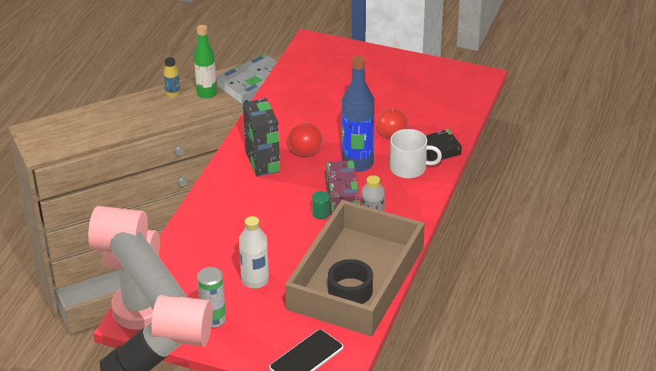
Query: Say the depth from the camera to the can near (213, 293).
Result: The depth is 2.98 metres.
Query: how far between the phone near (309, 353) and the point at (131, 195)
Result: My estimate is 1.38 metres.
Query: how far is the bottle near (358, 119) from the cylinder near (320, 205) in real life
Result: Just about 0.22 metres.
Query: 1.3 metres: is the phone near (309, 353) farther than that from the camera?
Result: yes
